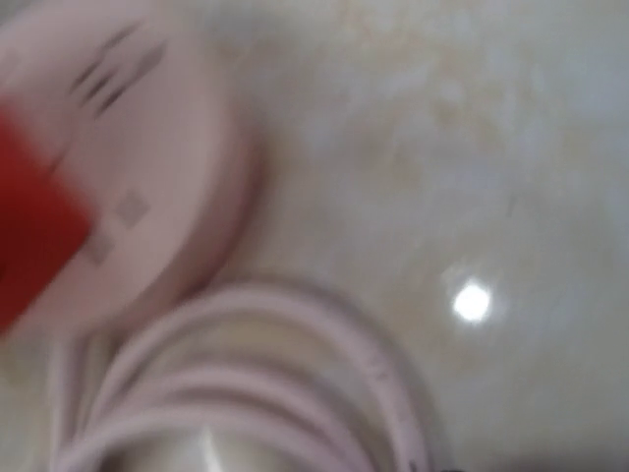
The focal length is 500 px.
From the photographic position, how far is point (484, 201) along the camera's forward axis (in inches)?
4.40

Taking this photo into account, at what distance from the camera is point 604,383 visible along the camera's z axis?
0.294ft

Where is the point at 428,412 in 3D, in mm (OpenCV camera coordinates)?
(25, 37, 102)

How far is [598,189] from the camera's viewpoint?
0.335 feet

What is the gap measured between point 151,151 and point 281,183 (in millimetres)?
36

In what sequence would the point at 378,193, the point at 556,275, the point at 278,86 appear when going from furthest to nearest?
1. the point at 278,86
2. the point at 378,193
3. the point at 556,275

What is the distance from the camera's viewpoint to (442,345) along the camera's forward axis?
4.14 inches

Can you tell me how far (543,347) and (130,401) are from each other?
0.334 feet

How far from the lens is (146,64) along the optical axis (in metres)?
0.121

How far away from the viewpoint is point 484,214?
111 mm

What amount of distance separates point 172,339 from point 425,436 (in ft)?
0.233

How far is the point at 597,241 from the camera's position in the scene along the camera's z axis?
0.324 ft

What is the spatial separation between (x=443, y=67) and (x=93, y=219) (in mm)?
98

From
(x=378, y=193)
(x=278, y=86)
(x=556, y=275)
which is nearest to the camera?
(x=556, y=275)

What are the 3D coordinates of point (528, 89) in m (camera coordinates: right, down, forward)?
(0.054, -0.036, 0.116)

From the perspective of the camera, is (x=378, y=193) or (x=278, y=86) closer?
(x=378, y=193)

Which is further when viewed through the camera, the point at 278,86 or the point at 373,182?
the point at 278,86

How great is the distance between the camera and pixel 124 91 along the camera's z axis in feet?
0.395

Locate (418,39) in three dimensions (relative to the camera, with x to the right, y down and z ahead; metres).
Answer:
(0.030, -0.055, 0.134)

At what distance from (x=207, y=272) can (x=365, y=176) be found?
0.160 feet

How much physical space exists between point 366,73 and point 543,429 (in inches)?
3.97

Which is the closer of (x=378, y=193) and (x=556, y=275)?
(x=556, y=275)

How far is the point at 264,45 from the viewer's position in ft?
0.512
